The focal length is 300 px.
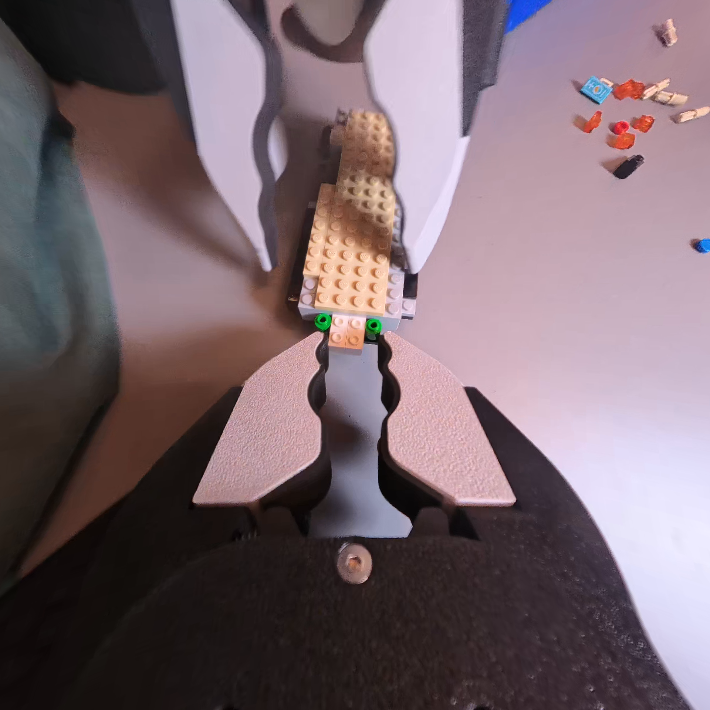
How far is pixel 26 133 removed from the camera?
157 mm

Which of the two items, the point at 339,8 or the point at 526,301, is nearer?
the point at 339,8

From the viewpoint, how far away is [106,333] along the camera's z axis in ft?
0.56

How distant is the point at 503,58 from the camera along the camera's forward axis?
0.20 m

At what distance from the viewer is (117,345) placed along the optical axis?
17.4 centimetres

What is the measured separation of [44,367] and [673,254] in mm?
343

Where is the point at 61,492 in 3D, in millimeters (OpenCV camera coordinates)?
(-156, 73, 159)

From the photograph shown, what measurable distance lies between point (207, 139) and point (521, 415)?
0.613 feet

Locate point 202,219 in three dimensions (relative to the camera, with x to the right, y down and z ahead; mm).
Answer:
(-97, -86, 189)

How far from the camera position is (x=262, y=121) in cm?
10.8

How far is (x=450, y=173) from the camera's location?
106 mm

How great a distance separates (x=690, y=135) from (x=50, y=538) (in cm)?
43.6

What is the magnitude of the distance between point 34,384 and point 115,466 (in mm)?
55

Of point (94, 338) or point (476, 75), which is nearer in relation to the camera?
point (476, 75)

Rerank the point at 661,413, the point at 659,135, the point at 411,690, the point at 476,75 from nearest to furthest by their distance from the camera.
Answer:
the point at 411,690 → the point at 476,75 → the point at 661,413 → the point at 659,135

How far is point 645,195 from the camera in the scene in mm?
180

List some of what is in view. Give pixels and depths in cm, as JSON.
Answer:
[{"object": "light blue tile", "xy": [595, 89], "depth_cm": 19.1}, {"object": "red stud", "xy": [620, 127], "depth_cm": 18.7}]

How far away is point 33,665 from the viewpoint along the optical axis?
0.12m
